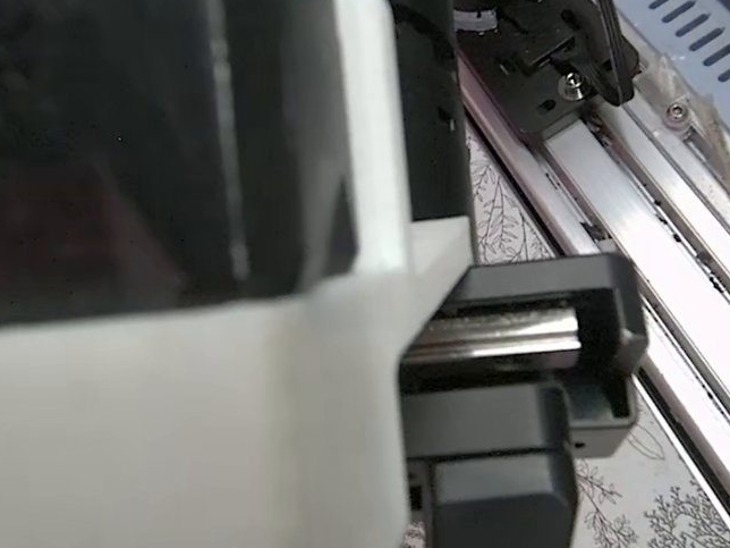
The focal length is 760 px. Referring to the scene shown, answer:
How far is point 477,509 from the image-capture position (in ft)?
0.342

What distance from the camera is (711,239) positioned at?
0.342 meters

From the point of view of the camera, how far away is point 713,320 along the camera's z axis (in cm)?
33.2

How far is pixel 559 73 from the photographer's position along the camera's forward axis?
0.387 m

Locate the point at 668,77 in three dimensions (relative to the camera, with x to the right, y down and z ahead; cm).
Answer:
(14.8, -9.0, 36.8)

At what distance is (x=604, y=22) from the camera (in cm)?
37.5

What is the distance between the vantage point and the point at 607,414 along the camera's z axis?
0.406ft

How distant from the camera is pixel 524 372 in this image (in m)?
0.118

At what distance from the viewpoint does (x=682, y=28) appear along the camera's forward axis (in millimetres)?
383

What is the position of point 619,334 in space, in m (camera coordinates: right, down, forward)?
(0.038, 0.008, 0.114)

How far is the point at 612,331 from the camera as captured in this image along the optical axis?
0.376 ft

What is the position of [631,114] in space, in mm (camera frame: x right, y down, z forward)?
(132, -75, 374)
